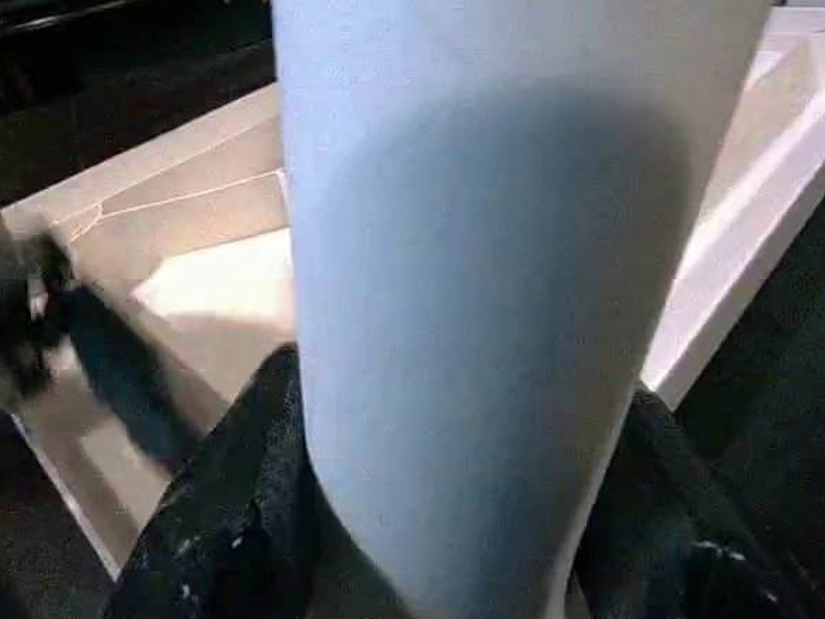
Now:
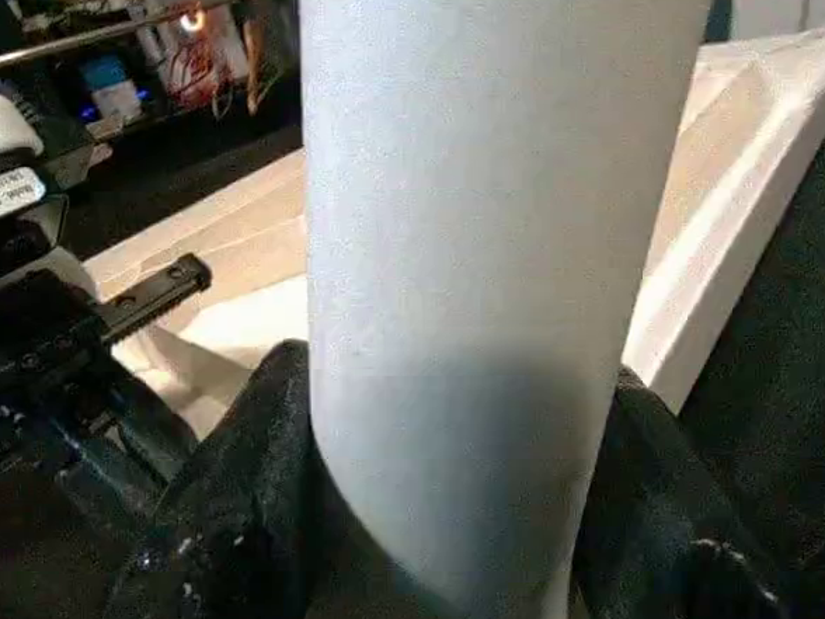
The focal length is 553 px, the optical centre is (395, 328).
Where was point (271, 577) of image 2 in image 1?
on the gripper
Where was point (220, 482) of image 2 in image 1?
on the gripper
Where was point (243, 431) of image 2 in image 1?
on the gripper
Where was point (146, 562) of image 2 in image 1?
on the gripper
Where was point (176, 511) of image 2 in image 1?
on the gripper
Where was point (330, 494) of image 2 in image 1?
on the gripper
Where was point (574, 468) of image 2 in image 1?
on the gripper
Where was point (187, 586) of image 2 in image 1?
on the gripper
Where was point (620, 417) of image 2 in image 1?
on the gripper
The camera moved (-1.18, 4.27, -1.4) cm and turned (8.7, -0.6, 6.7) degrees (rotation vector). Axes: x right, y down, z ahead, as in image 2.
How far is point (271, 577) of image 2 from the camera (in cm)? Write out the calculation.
In image 1: it moves with the camera, so can't triangulate
Depth ~ 6.5 cm
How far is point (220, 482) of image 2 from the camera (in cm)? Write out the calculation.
In image 1: it moves with the camera, so can't triangulate
Depth ~ 6.5 cm
